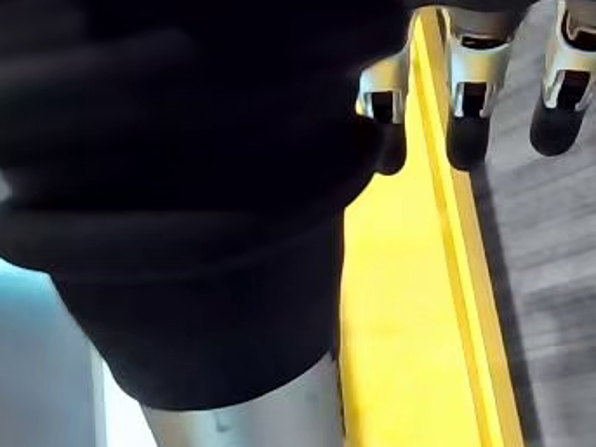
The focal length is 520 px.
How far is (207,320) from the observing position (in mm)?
64

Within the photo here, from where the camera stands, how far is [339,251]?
7.2 centimetres

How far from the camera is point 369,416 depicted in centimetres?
51.2

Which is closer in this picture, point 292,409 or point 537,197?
point 292,409

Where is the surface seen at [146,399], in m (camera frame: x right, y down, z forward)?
(-0.019, 0.023, 0.072)

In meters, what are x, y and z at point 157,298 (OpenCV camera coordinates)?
(-0.016, 0.009, 0.063)

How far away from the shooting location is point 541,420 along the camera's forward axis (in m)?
0.58

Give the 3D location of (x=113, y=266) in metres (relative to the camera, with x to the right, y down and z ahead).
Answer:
(-0.019, 0.005, 0.061)

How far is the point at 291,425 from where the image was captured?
0.07m

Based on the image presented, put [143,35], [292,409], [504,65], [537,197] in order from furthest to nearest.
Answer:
[537,197], [504,65], [292,409], [143,35]

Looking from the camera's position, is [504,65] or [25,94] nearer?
[25,94]

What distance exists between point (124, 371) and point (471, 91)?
0.13 meters

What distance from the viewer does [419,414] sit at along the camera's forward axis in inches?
19.14

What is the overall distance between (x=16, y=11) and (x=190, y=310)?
0.03m

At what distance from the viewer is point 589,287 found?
57.6 centimetres

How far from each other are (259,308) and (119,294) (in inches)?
0.62

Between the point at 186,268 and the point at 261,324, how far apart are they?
0.01 m

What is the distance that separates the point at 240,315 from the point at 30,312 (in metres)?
1.08

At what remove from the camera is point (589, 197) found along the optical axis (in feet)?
1.96

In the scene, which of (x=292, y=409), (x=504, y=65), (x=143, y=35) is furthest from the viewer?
(x=504, y=65)

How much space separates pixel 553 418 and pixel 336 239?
62.6cm

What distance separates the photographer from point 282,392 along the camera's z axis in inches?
2.76
